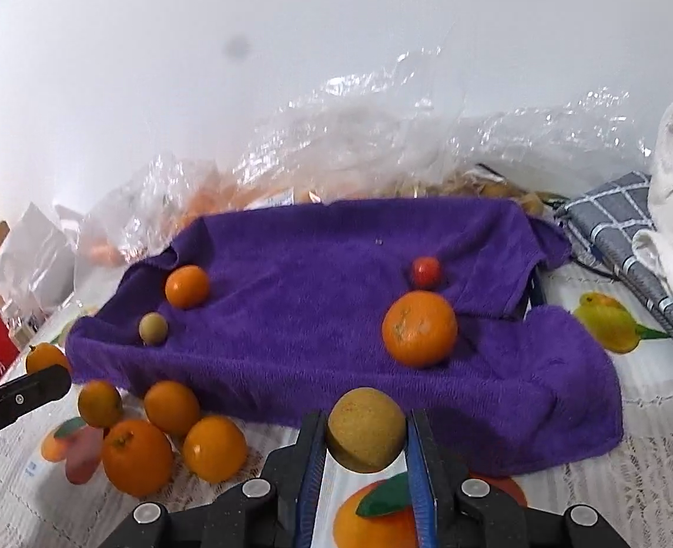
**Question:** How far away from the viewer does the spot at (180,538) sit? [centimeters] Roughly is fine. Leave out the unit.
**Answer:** 6

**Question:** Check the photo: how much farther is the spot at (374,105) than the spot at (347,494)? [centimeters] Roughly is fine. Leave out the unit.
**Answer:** 20

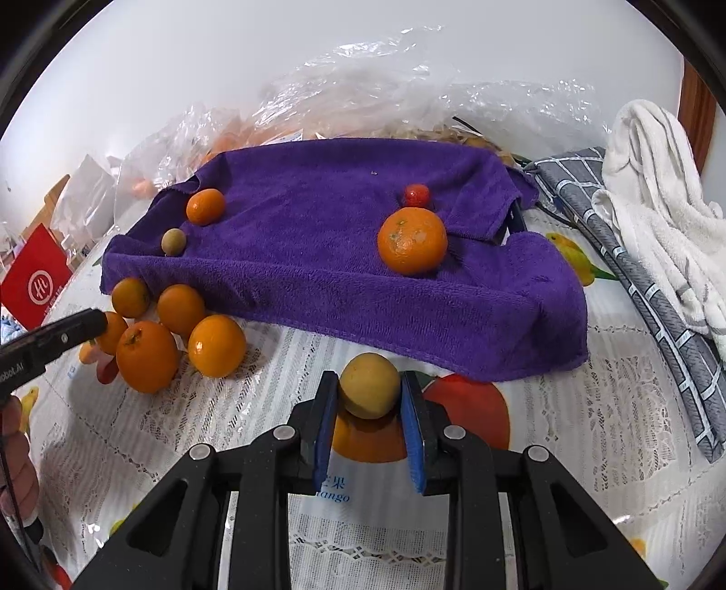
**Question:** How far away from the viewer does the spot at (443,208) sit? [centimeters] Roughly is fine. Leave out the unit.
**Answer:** 21

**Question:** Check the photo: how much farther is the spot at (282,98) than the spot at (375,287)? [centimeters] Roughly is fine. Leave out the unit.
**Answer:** 16

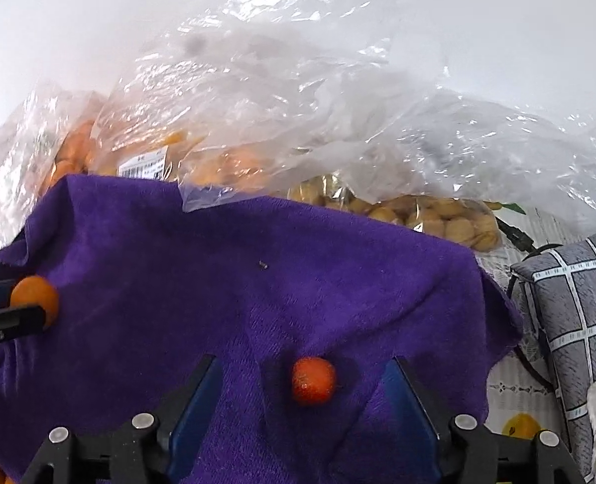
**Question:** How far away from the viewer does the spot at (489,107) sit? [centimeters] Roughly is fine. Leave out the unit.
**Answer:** 13

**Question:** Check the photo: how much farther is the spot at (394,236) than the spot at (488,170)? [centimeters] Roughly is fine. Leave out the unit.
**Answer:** 3

